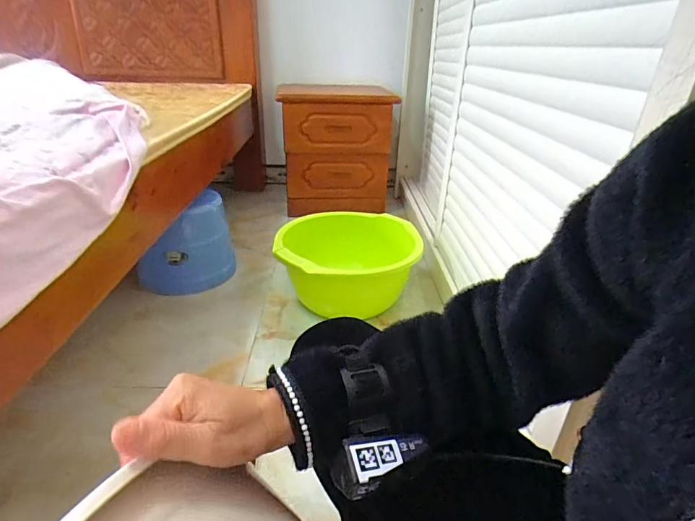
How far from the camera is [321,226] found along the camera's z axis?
1306 millimetres

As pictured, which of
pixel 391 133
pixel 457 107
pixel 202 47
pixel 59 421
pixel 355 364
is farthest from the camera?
pixel 202 47

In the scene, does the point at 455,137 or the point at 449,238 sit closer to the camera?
the point at 455,137

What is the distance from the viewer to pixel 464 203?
123.0cm

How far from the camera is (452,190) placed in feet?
3.986

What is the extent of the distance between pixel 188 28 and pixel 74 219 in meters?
1.808

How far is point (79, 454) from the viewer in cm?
79.8

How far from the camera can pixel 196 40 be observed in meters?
2.001

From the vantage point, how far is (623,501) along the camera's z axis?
0.618 ft

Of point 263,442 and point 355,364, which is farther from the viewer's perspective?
point 355,364

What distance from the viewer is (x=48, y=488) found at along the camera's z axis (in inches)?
28.42

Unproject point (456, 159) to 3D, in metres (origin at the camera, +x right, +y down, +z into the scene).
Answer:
(0.307, -0.285, 1.175)

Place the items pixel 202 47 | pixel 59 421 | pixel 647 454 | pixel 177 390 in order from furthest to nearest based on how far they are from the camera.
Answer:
pixel 202 47, pixel 59 421, pixel 177 390, pixel 647 454

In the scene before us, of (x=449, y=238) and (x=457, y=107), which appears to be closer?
(x=457, y=107)

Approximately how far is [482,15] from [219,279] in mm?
1045

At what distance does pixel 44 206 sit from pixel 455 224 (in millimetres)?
1026

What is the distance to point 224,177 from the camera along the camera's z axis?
2080mm

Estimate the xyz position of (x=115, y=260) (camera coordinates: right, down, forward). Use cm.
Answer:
(-53.8, -0.1, 96.7)

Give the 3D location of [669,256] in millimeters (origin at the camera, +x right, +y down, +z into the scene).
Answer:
(152, -2, 196)

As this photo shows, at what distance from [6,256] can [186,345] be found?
625 mm

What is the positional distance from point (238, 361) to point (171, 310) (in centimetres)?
32.5

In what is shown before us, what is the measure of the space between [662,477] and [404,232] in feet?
3.783

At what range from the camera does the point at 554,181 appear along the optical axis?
101.6 cm
